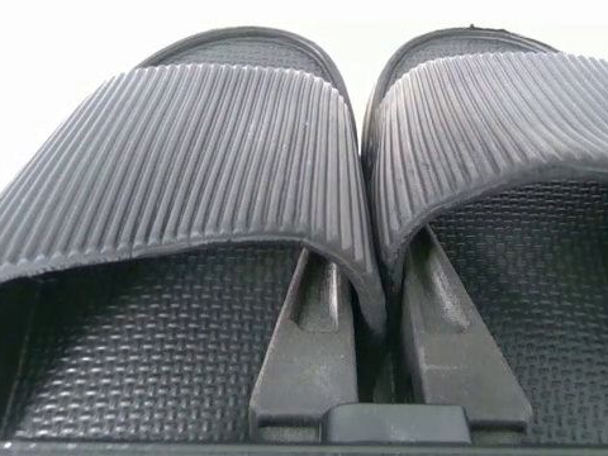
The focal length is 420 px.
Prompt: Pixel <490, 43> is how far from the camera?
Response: around 5.5 in

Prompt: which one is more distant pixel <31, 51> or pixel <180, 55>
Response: pixel <31, 51>

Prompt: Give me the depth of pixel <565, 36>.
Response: around 10.0 in

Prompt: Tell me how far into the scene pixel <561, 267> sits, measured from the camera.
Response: around 3.9 in

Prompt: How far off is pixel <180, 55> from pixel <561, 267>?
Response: around 5.2 in

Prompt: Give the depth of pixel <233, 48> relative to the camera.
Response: around 5.6 in

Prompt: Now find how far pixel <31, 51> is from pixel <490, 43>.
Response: around 10.9 in

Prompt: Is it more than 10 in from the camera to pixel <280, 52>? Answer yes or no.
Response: no

